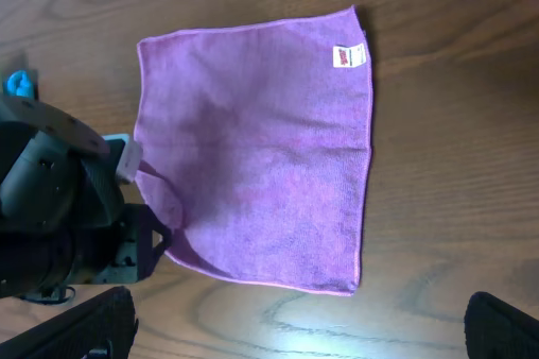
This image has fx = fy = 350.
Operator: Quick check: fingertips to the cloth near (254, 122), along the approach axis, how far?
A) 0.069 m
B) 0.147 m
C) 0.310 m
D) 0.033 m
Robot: C
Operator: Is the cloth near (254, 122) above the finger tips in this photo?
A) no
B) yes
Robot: B
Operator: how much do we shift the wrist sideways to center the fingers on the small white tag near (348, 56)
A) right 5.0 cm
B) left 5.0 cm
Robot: A
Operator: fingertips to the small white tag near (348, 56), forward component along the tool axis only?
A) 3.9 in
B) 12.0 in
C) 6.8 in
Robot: B
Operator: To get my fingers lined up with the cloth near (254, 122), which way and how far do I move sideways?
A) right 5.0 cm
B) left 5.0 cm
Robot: B
